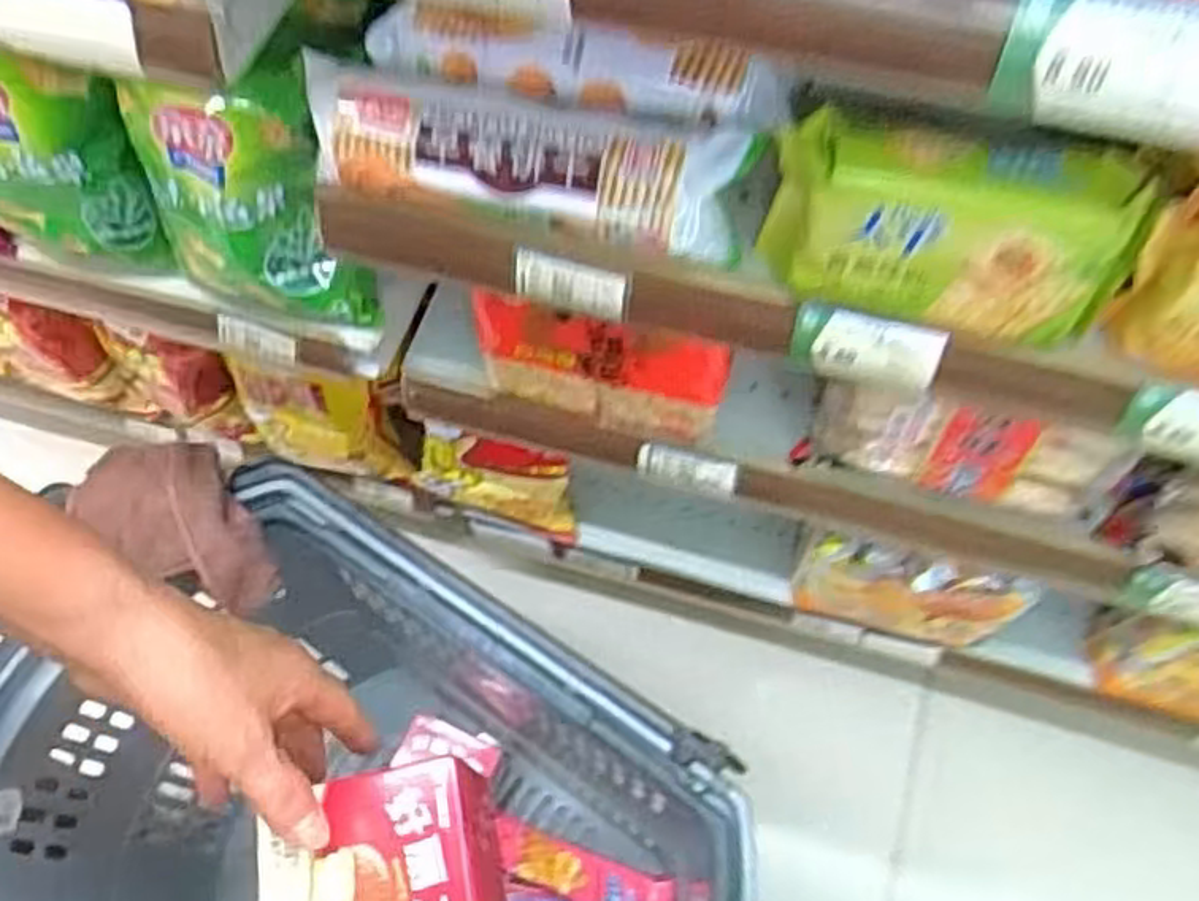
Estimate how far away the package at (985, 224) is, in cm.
44.7
